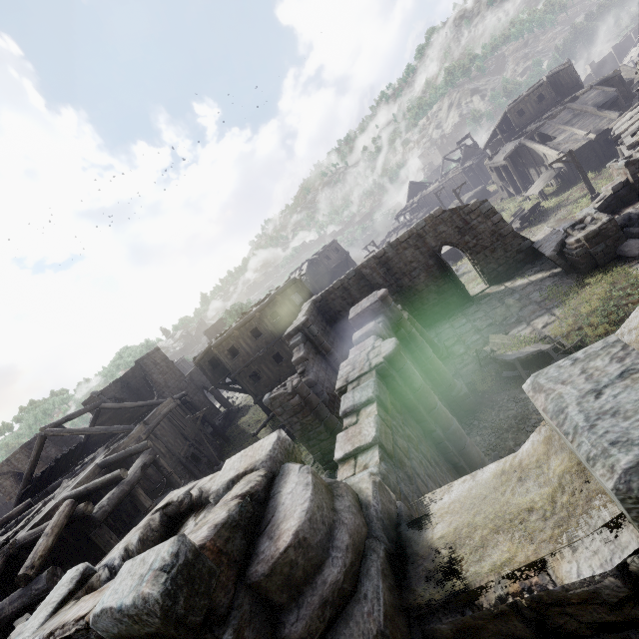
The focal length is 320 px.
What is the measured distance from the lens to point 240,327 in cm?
2602

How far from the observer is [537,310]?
1498cm

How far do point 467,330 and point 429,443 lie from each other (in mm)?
12335

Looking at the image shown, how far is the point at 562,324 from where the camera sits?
43.0 ft

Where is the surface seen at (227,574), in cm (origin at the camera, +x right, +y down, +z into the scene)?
(-46, 126, 157)

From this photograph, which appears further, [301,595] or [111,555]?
[111,555]

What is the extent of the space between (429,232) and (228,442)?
898 inches

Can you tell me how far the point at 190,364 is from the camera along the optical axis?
67.3 m

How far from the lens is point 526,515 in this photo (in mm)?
1622

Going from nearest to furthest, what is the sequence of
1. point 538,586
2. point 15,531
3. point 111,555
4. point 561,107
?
1. point 538,586
2. point 111,555
3. point 15,531
4. point 561,107

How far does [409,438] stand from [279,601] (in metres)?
4.73

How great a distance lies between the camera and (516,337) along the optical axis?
43.0ft

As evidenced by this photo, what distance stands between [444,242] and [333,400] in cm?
1182

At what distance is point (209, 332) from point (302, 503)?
180ft

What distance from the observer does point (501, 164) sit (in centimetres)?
3622

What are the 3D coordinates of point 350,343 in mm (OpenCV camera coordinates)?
(2238, 1741, 22734)

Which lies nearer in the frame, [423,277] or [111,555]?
[111,555]

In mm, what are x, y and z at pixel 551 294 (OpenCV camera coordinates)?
(11086, -1216, 15258)

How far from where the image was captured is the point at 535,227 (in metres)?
27.8

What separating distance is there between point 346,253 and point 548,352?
41249 millimetres

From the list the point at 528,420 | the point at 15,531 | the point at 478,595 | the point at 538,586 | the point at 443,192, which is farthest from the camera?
the point at 443,192

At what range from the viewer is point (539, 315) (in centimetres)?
1459

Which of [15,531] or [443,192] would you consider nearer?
[15,531]
